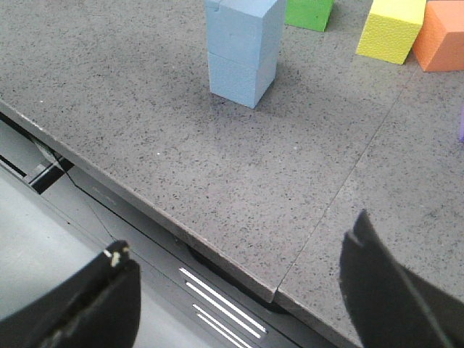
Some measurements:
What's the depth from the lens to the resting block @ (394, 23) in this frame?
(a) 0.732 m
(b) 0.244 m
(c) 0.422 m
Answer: c
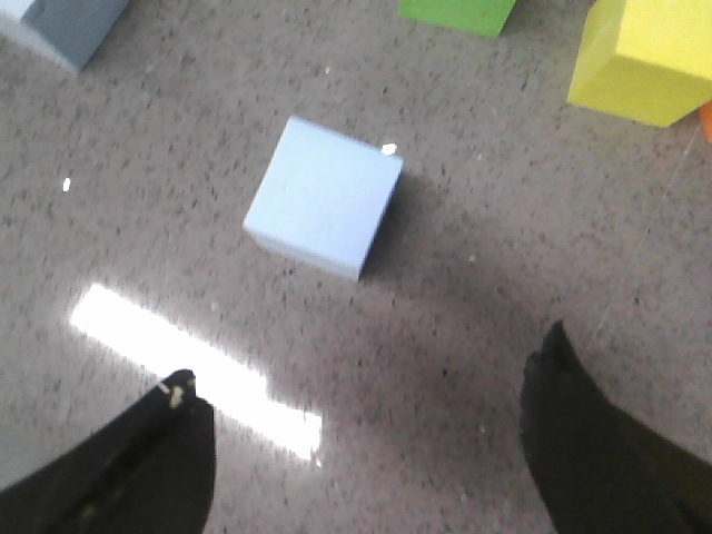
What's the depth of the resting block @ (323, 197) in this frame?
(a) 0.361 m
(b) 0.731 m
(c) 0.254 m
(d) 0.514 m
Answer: c
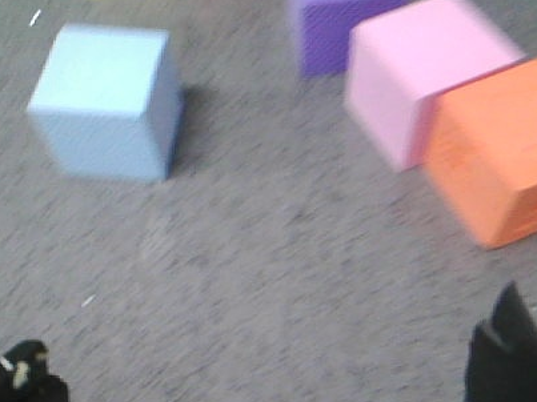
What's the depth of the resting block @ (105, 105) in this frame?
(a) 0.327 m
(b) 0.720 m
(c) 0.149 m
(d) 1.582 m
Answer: a
